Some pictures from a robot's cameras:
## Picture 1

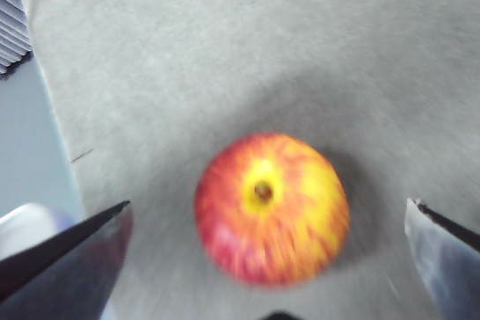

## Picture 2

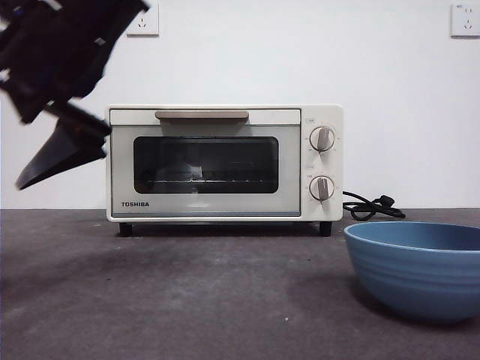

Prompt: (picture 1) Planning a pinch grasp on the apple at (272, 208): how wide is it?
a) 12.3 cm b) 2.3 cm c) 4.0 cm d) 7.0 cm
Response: d

